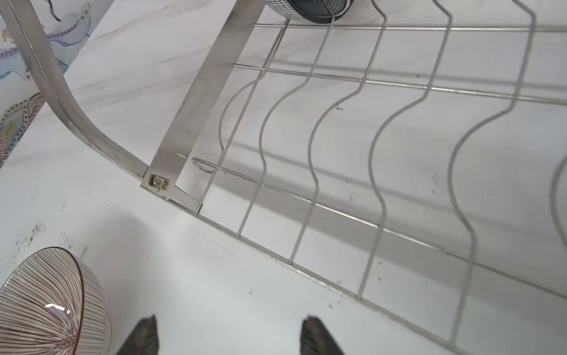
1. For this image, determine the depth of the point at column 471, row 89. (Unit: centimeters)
Around 23.5 cm.
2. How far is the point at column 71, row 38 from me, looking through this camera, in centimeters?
Around 53.0 cm.
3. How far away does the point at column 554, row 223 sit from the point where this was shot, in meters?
Around 0.199 m.
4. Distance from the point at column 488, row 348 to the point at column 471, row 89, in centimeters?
Around 13.8 cm.
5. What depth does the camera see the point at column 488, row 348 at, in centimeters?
Around 19.1 cm.
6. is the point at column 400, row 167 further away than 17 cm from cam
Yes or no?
Yes.
